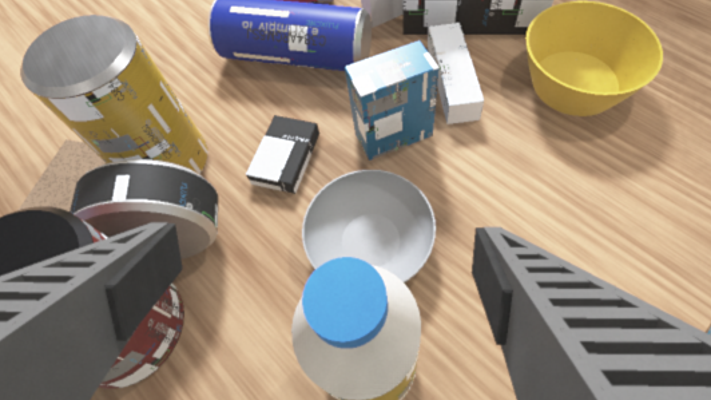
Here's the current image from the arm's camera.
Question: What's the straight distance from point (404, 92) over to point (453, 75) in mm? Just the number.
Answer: 78

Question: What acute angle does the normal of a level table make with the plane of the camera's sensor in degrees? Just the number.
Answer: 62

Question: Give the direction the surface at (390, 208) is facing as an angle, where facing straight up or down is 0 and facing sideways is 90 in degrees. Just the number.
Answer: 27

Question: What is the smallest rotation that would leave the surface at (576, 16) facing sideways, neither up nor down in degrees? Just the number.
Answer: 18

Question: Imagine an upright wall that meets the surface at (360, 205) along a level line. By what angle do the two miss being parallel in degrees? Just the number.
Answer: 64

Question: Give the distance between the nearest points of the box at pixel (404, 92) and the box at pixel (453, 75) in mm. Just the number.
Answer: 16

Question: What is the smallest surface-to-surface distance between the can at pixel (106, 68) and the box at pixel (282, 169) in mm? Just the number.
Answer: 41

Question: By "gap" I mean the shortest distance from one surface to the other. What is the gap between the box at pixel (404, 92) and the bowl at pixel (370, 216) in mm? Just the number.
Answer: 24

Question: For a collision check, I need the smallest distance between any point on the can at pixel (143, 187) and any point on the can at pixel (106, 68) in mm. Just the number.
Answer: 20

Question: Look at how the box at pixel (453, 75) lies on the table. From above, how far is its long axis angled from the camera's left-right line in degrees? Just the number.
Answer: 84

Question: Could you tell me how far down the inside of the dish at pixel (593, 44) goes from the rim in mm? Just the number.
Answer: 41

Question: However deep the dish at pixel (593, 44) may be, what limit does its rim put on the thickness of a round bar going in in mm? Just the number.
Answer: 98

